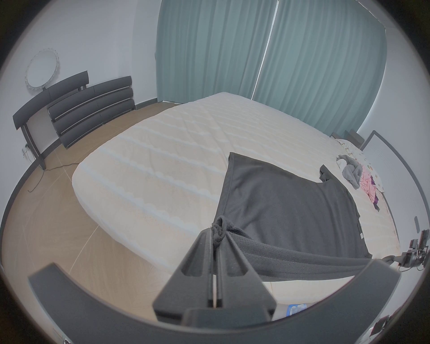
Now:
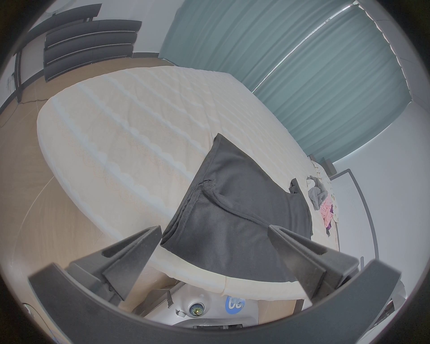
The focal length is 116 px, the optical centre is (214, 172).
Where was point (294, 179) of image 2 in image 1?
[322, 166]
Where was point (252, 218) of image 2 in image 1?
[286, 220]
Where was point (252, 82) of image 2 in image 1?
[248, 90]
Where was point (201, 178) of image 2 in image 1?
[226, 197]
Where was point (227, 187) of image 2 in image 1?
[253, 198]
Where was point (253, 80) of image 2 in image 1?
[247, 88]
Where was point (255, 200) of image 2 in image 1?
[284, 201]
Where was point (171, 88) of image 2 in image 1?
[178, 128]
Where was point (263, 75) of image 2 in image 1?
[254, 79]
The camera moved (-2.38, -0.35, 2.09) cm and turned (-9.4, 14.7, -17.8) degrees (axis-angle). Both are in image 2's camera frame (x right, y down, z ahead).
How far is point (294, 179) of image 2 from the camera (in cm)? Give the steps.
Same point in image 1: (322, 166)
Lens distortion: too large to triangulate
Estimated depth ~ 51.3 cm
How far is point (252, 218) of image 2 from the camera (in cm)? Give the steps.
Same point in image 1: (286, 220)
Lens distortion: too large to triangulate
Estimated depth ~ 24.3 cm
